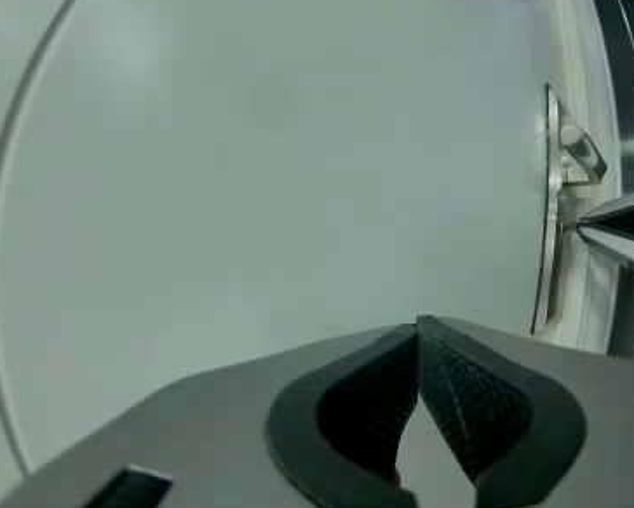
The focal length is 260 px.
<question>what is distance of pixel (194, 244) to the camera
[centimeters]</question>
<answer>12.9</answer>
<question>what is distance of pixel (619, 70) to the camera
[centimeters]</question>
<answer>27.4</answer>
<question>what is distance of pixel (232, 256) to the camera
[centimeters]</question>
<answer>13.6</answer>
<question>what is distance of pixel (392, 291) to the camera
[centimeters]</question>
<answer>16.8</answer>
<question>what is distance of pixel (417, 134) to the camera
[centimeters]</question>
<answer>15.7</answer>
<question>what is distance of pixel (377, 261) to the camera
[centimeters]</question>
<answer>16.1</answer>
